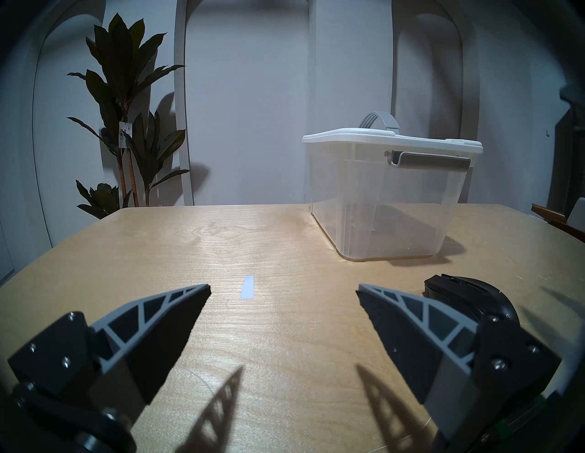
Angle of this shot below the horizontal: 20°
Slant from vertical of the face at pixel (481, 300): 82°
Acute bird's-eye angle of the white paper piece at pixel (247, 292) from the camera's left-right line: 87°
